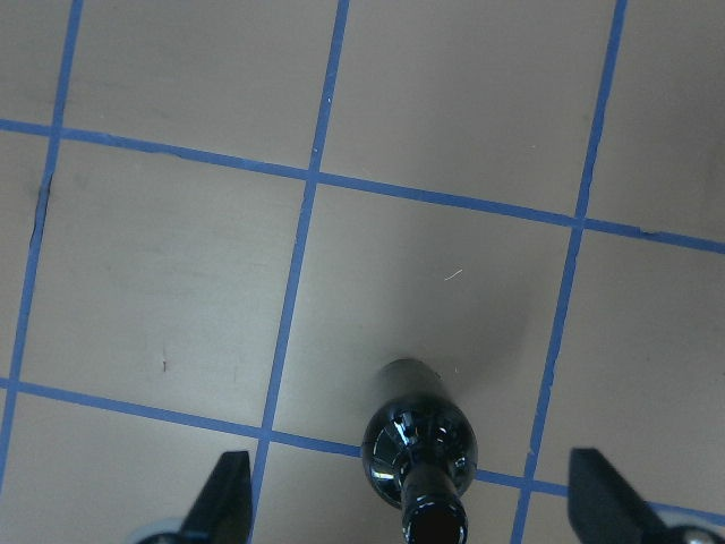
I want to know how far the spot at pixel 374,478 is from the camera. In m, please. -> I'd estimate 0.345 m.
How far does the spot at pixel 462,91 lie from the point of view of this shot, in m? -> Maybe 0.482 m.
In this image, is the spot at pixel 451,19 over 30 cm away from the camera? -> Yes
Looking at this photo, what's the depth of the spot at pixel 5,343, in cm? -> I'd estimate 50.5 cm.
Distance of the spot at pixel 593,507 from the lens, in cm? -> Looks like 13.1 cm.
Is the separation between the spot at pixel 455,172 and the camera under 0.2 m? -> No
